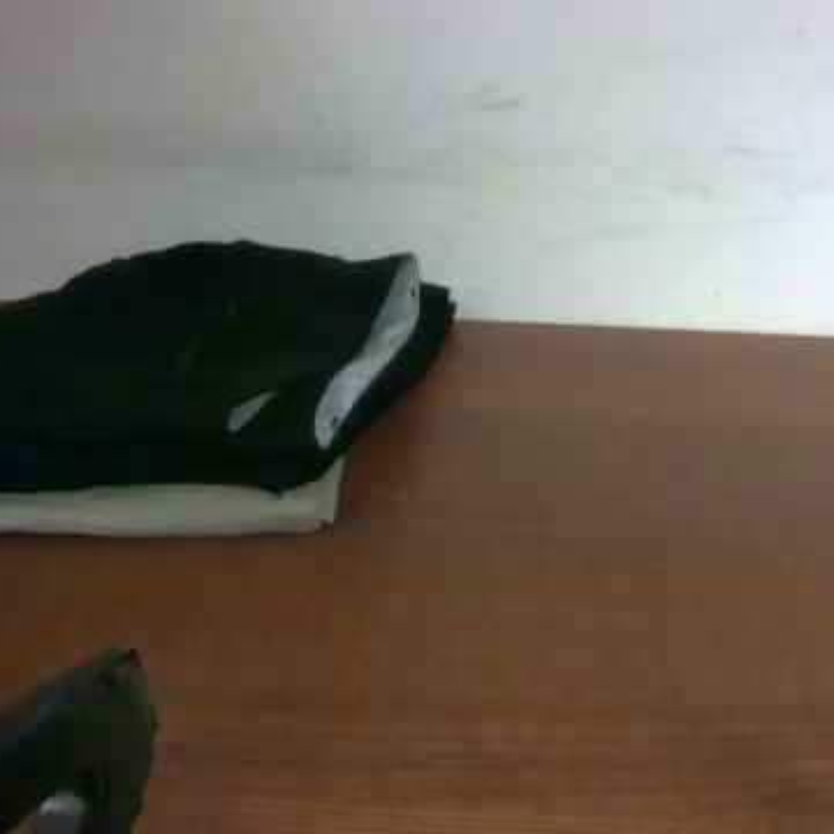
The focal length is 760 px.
What is the remaining forward travel for the fingers to reach the dark garment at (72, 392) in metres? Tell me briefly.
=> 0.274 m forward.
Looking at the image, is the dark garment situated on the gripper's left or right? Tell me briefly.
=> Left, I think.
